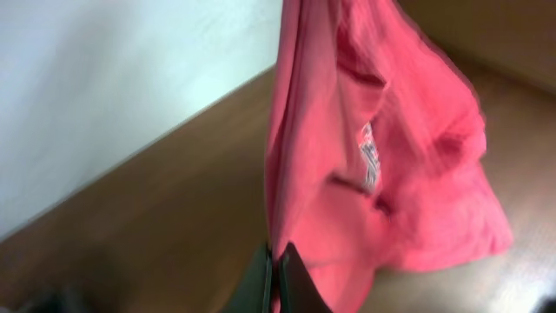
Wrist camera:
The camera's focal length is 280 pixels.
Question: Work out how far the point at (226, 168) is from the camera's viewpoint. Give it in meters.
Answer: About 0.618 m.

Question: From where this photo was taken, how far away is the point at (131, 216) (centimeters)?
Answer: About 56.9 cm.

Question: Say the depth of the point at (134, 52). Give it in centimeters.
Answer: About 52.1 cm.

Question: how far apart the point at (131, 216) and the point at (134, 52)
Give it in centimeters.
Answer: About 31.9 cm.

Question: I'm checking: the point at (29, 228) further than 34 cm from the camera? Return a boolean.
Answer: True

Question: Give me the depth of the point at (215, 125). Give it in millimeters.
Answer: About 696 mm.

